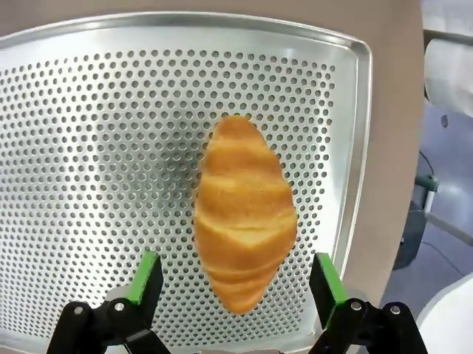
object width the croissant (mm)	65
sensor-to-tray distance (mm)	159
